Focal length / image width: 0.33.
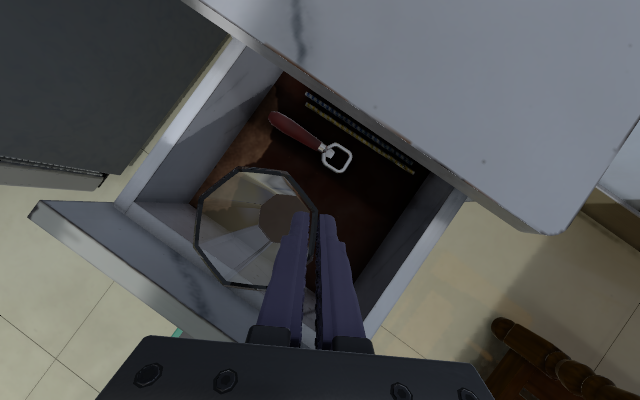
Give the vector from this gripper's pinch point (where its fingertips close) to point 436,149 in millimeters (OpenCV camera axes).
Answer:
(89, -54, 1)

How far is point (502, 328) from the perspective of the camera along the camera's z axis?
63.1 centimetres

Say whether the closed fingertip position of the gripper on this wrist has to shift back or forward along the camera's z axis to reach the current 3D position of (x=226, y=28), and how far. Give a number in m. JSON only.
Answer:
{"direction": "forward", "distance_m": 0.019}

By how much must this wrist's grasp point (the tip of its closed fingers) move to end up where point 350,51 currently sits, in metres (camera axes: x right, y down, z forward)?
(0.028, -0.127, 0.004)

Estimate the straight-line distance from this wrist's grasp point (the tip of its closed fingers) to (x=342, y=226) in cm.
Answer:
19.4

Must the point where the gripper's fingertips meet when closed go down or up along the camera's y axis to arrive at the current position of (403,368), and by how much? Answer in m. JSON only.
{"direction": "down", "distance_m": 0.023}

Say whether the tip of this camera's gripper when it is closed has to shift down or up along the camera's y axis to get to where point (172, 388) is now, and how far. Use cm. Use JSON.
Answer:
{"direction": "down", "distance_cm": 1.9}

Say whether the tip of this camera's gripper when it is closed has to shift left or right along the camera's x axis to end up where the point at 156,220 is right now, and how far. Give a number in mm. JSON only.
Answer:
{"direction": "left", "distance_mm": 173}

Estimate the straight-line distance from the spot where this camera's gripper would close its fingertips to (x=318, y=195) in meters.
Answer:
0.192

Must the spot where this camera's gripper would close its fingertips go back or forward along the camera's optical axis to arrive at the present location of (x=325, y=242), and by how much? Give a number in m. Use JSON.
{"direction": "back", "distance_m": 0.040}

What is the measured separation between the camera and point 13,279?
0.690 m

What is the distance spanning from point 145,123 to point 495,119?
0.779 meters

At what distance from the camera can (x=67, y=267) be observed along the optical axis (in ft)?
2.264

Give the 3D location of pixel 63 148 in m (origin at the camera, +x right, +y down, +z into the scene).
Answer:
(-0.554, -0.111, 0.501)

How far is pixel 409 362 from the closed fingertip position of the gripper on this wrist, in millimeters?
116

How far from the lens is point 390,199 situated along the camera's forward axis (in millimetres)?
356

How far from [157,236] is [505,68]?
0.350m

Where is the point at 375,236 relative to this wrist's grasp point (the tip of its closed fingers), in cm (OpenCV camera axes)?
(9.0, 3.9, 18.7)

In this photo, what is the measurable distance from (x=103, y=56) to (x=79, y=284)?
2.122 ft

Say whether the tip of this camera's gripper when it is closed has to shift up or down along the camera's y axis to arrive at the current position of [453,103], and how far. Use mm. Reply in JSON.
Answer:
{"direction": "up", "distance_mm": 87}
